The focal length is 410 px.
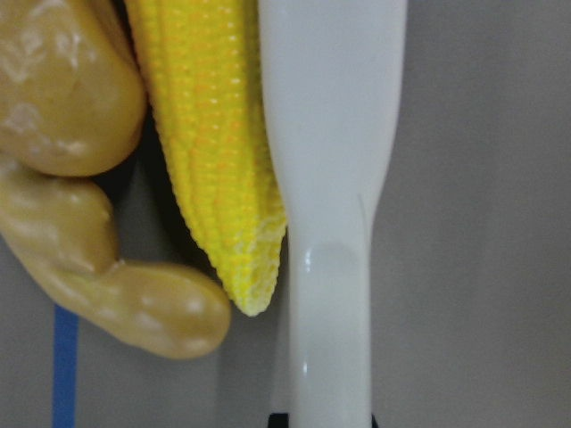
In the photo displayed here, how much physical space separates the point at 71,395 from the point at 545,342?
207 mm

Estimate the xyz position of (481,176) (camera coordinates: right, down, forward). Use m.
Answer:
(0.077, -0.014, 0.162)

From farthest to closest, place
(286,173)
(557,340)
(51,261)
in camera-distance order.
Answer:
(557,340), (51,261), (286,173)

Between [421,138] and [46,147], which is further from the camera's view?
[421,138]

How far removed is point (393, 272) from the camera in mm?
170

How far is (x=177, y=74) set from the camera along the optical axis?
11.4cm

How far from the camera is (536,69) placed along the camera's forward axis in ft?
0.502

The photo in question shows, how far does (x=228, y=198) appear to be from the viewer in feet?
0.403

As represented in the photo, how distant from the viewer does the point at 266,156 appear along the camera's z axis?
0.120 m

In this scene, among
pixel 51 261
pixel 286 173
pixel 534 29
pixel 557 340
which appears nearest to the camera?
pixel 286 173

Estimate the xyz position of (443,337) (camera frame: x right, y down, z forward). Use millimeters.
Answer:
(68, 54, 177)

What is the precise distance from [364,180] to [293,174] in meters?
0.018

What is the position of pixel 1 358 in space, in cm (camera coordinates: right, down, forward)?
(-12.2, 6.2, 17.5)

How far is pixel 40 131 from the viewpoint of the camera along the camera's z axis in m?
0.110

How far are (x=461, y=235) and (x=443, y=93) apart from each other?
0.187 ft

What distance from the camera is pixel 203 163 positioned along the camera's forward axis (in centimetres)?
12.1

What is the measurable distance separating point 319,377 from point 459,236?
92 millimetres

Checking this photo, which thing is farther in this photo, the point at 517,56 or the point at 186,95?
the point at 517,56

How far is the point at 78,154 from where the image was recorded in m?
0.115

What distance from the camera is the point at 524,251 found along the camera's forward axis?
0.169 m

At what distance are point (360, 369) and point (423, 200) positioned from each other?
8.1cm

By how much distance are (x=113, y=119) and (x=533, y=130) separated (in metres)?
0.149

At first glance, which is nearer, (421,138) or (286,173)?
(286,173)
